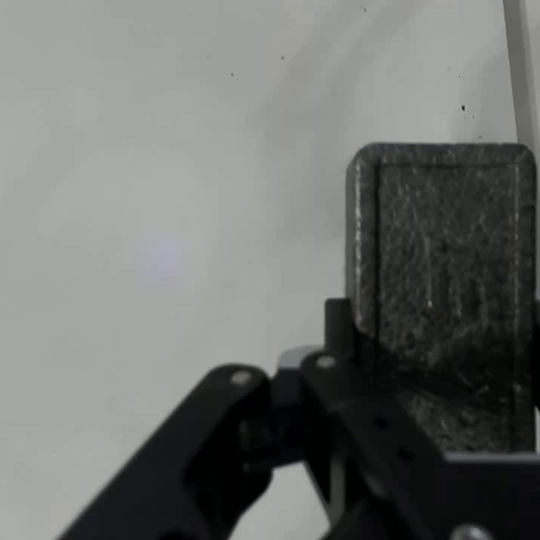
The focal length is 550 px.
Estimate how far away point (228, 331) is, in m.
0.23
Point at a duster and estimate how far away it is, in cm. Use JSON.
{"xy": [447, 233], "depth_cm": 15.1}
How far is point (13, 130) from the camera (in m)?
0.19
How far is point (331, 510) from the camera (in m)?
0.11
